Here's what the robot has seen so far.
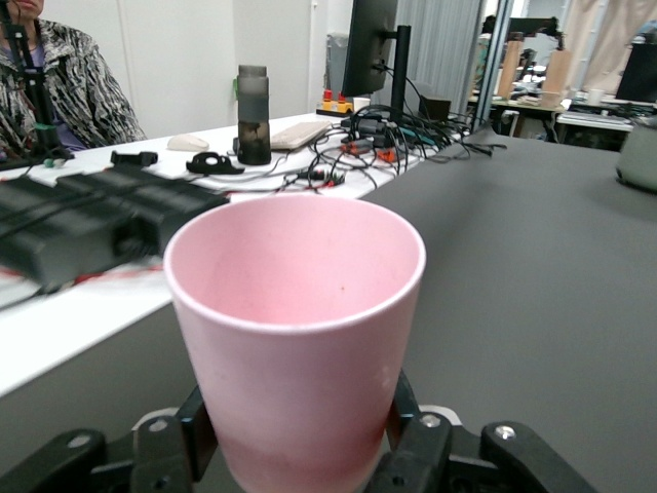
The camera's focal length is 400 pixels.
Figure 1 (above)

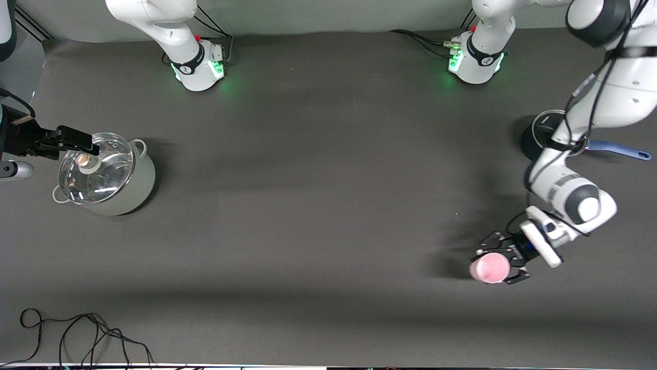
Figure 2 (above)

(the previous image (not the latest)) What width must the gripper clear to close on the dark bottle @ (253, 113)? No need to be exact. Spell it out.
seven centimetres
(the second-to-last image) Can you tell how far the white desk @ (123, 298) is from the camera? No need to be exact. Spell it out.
forty-two centimetres
